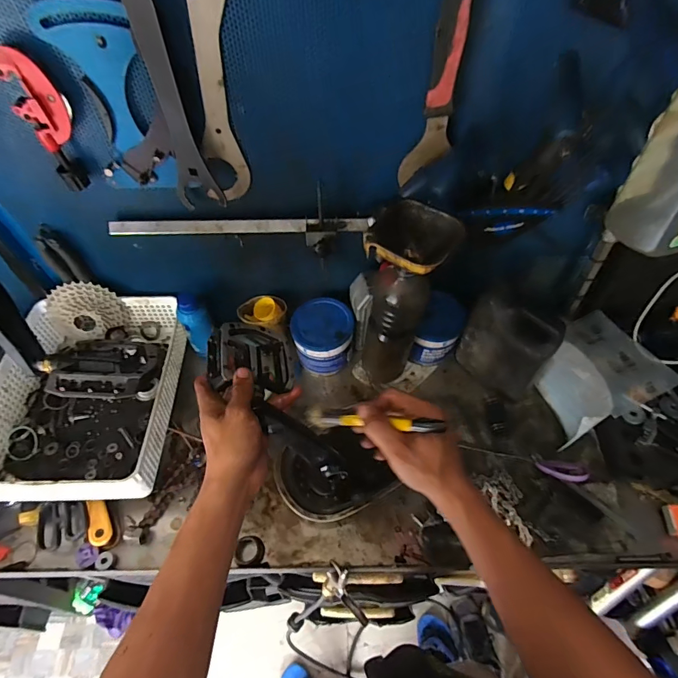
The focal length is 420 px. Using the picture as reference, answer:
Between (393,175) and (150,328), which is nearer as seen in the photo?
(393,175)

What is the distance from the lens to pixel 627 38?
1.202ft

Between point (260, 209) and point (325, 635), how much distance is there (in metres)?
1.188

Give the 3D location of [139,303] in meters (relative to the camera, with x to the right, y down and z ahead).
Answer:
(-0.345, -0.060, 0.723)

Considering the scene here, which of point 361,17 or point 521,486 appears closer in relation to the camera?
point 361,17

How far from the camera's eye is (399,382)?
2.397ft

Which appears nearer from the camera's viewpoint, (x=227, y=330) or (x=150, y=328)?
(x=227, y=330)

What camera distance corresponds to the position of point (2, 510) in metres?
0.609

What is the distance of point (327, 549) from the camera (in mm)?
574

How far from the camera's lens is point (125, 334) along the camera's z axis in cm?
74.8

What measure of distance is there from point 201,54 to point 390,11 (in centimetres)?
19.4

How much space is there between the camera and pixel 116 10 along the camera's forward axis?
41.1cm

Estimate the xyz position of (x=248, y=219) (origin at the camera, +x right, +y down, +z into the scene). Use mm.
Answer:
(-131, -172, 613)

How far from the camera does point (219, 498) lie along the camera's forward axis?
1.258 feet

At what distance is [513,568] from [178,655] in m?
0.294

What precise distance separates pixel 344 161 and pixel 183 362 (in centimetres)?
42.4

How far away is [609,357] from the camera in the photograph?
2.063ft

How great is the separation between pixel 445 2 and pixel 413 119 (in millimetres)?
110

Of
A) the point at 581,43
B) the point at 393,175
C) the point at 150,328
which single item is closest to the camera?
the point at 581,43

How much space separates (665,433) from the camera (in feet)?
2.011

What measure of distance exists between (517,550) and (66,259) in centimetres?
71.5

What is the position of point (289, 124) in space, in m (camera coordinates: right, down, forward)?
(-0.061, -0.263, 0.527)

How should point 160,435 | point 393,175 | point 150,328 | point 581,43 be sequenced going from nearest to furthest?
1. point 581,43
2. point 393,175
3. point 160,435
4. point 150,328
